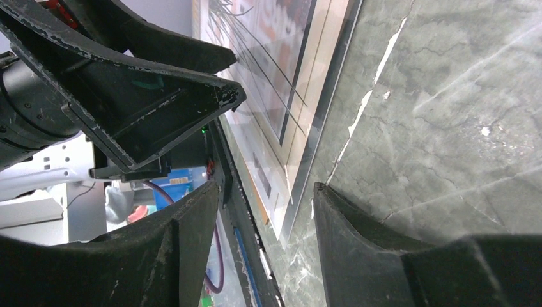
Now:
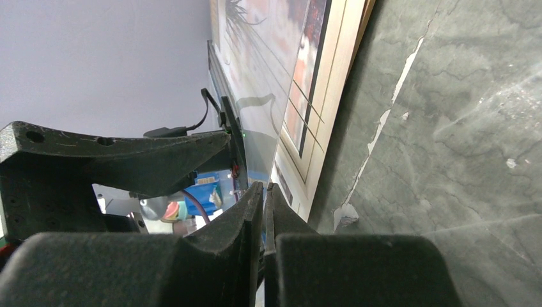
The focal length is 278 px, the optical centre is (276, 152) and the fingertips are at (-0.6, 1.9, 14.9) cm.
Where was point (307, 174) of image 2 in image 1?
[287, 162]
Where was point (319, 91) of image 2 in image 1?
[304, 74]
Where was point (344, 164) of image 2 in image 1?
[324, 150]
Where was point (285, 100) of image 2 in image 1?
[268, 88]
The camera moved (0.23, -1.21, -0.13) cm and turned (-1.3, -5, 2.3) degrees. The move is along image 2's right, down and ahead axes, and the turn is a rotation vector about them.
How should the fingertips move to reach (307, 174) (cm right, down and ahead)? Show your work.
In image 1: (287, 162)
Lens distortion: small
Corrected for the turn = (287, 162) rotated by (1.3, 5, -2.3) degrees = (312, 155)
Disparity in y = 155 - 174 = -19 px
Pixels from centre = 155 - 152 = 3 px
Depth = (focal length * move down - pixels from centre * move ahead) / disparity = (278 * (-1.21) - 3 * (-0.13)) / (-19) = (-336.38 - (-0.39)) / (-19) = -335.99 / (-19) = 17.7 cm
Right of the camera = (x - centre x) * depth / focal length = (307 - 276) * 17.7 / 278 = 2.0 cm
Down from the camera = (y - centre y) * depth / focal length = (174 - 152) * 17.7 / 278 = 1.4 cm
Offset = (right, down, depth) - fingertips = (2.0, 1.4, 17.7) - (-0.6, 1.9, 14.9) = (2.6, -0.5, 2.8) cm
Between the fingers? no
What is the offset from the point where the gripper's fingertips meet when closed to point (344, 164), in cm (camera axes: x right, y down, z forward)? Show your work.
In image 1: (324, 150)
Lens distortion: small
Corrected for the turn = (324, 150) rotated by (1.3, 5, -2.3) degrees = (349, 141)
Disparity in y = 141 - 164 = -23 px
Pixels from centre = 141 - 152 = -11 px
Depth = (focal length * move down - pixels from centre * move ahead) / disparity = (278 * (-1.21) - (-11) * (-0.13)) / (-23) = (-336.38 - 1.43) / (-23) = -337.81 / (-23) = 14.7 cm
Right of the camera = (x - centre x) * depth / focal length = (344 - 276) * 14.7 / 278 = 3.6 cm
Down from the camera = (y - centre y) * depth / focal length = (164 - 152) * 14.7 / 278 = 0.6 cm
Offset = (right, down, depth) - fingertips = (3.6, 0.6, 14.7) - (-0.6, 1.9, 14.9) = (4.2, -1.3, -0.2) cm
Between the fingers? maybe
